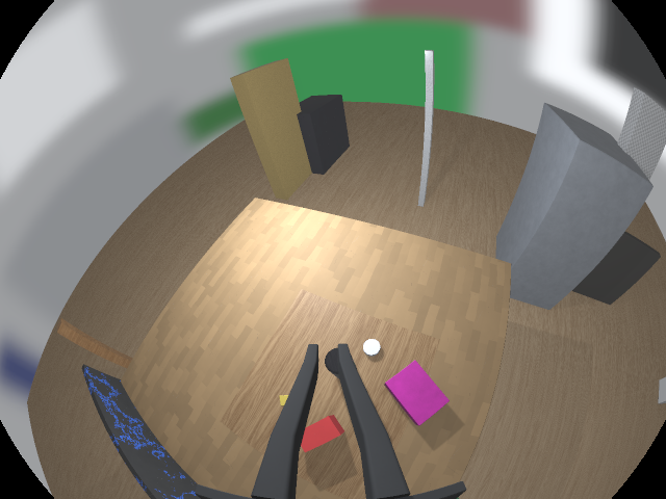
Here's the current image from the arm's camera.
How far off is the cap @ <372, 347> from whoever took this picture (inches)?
The camera is 20.3 in from the cap @ <372, 347>.
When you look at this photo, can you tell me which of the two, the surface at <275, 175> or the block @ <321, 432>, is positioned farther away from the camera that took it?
It's the surface at <275, 175>.
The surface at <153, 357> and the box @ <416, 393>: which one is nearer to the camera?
It's the box @ <416, 393>.
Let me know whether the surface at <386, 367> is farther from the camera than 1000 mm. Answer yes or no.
No
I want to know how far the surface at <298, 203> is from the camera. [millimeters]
Close to 2211 mm.
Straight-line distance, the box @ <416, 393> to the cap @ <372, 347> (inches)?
They're about 6.2 in apart.
